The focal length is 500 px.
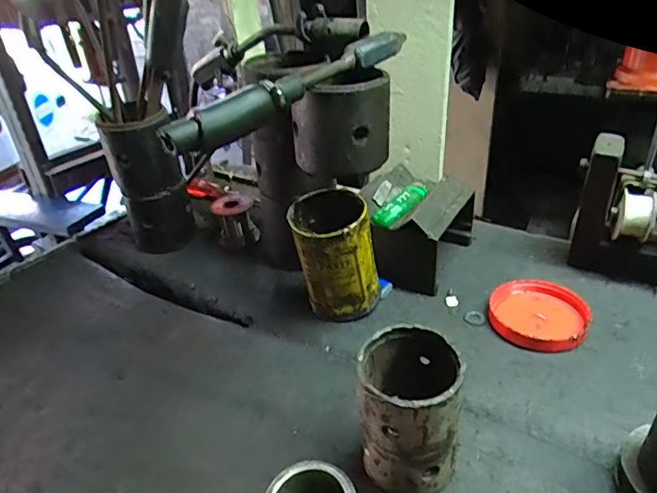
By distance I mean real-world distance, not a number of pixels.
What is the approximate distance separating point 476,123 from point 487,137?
0.132 ft

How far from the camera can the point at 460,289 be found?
543mm

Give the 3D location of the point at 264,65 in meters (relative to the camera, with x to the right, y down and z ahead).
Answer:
(-0.069, -0.194, 0.539)

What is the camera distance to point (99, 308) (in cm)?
56.8

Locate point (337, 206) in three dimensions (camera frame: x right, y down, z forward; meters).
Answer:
(0.009, -0.041, 0.514)

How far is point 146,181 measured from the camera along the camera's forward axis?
590 mm

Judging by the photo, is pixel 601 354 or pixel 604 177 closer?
pixel 601 354

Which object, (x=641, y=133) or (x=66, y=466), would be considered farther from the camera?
(x=641, y=133)

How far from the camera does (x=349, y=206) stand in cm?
51.9

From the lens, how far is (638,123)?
7.357 feet

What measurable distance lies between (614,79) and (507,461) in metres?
0.601

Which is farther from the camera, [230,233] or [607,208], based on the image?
[230,233]

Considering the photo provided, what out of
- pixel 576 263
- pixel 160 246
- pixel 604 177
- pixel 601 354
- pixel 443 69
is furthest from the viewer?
pixel 443 69

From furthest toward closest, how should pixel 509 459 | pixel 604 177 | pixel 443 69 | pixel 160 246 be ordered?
pixel 443 69 → pixel 160 246 → pixel 604 177 → pixel 509 459

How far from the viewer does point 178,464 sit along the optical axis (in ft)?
1.282

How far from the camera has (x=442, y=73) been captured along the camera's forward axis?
28.47 inches

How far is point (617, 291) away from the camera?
52.1 centimetres

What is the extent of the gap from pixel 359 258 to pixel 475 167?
26.39 inches

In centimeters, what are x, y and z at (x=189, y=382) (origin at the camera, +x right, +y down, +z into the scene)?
(-12.8, 12.5, 46.2)

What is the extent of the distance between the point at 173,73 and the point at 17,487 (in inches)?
16.88

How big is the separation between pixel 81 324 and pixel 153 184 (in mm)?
177

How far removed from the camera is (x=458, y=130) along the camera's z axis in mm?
999

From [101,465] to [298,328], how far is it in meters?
0.209
